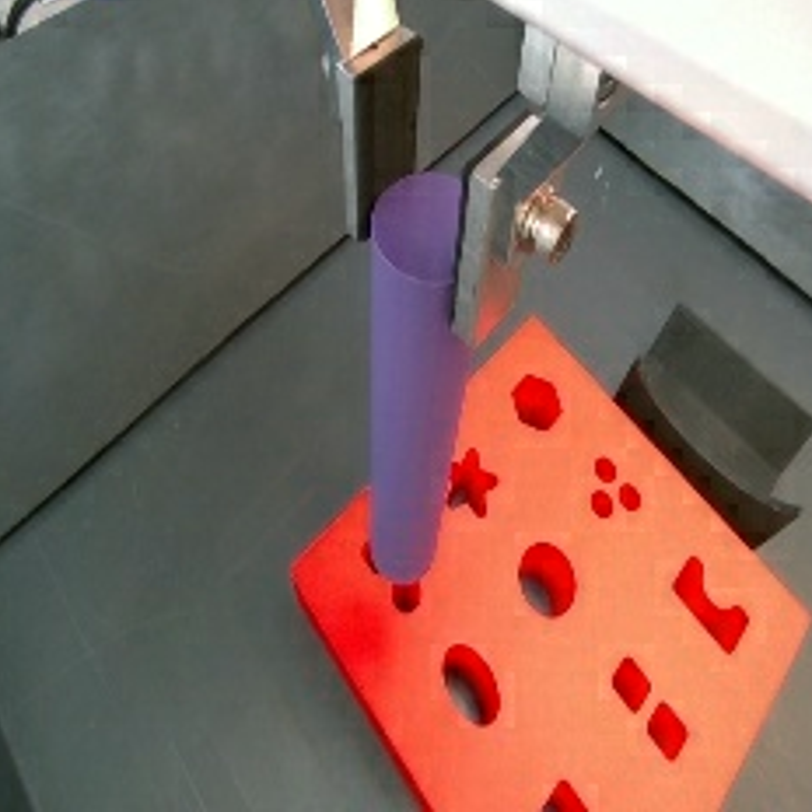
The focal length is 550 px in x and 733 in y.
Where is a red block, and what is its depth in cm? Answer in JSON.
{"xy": [705, 670], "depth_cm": 31.9}
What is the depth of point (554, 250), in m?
0.122
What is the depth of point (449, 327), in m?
0.157
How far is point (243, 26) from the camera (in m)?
0.427
